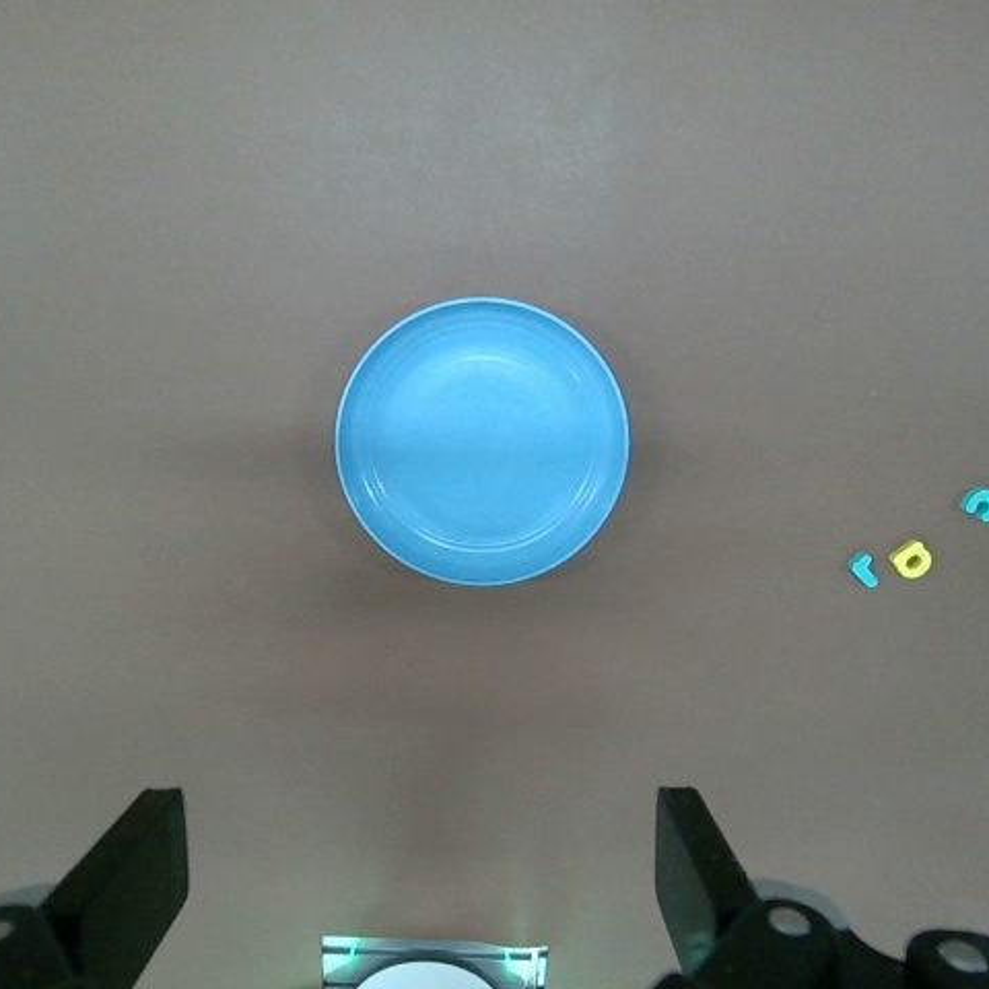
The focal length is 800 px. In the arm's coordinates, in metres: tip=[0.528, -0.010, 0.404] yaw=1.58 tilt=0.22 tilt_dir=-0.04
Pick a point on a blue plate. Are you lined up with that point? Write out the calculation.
Blue plate: at (483, 417)
Spot straight below the gripper: (464, 413)
Gap right in the picture: about 0.013 m
Gap up in the picture: about -0.003 m
Picture right, in the arm's axes = (cos(yaw), sin(yaw)) = (cos(1.58), sin(1.58)) = (-0.009, 1.000)
Picture up, in the arm's axes = (-sin(yaw), cos(yaw)) = (-1.000, -0.009)
Move = gap right * picture right + gap up * picture up = 0.013 * (-0.009, 1.000) + (-0.003) * (-1.000, -0.009) = (0.003, 0.013) m
New position = tip + move = (0.528, -0.010) + (0.003, 0.013) = (0.531, 0.003) m
Distance to move = sqrt(0.003^2 + 0.013^2) = 0.013 m
Lined up (within 0.02 m)? 0.013 < 0.02, so yes
